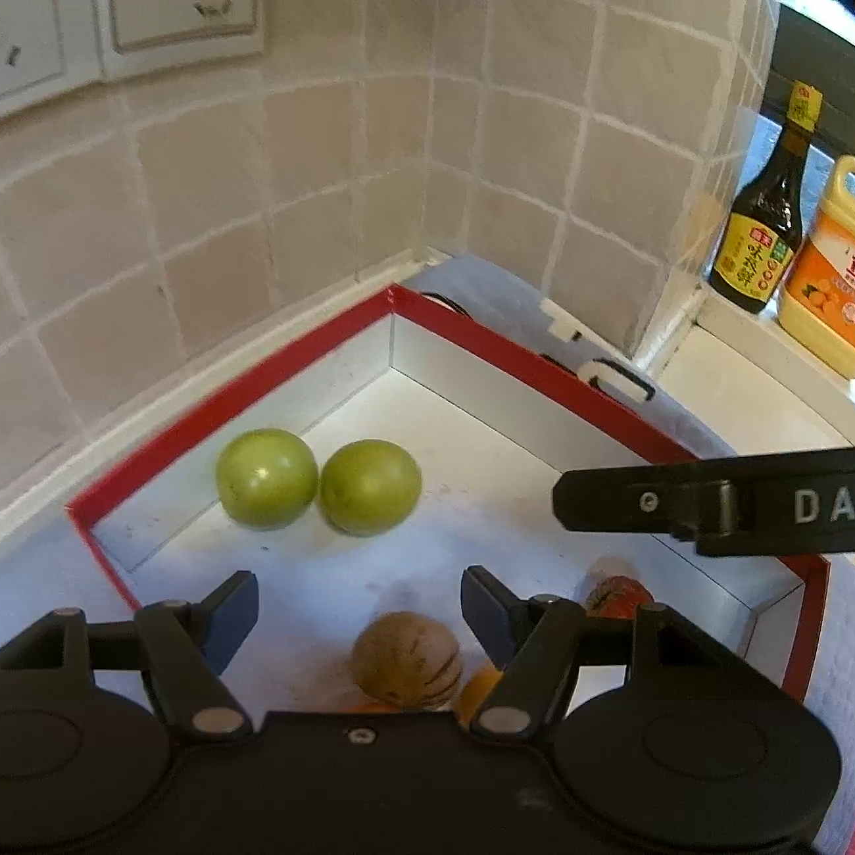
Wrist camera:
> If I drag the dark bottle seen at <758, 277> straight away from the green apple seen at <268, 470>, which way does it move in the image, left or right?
Right
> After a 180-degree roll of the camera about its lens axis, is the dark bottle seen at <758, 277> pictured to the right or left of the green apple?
Left
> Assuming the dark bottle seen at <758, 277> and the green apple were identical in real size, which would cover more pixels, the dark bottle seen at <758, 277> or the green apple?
The green apple
